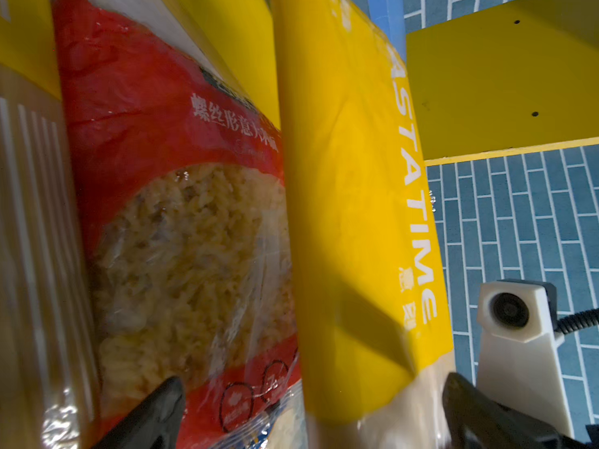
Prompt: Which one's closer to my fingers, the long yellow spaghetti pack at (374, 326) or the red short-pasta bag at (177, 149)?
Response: the long yellow spaghetti pack

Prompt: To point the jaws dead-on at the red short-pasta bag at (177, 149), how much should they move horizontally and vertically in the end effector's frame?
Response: 6.4 cm to the left, 6.0 cm up

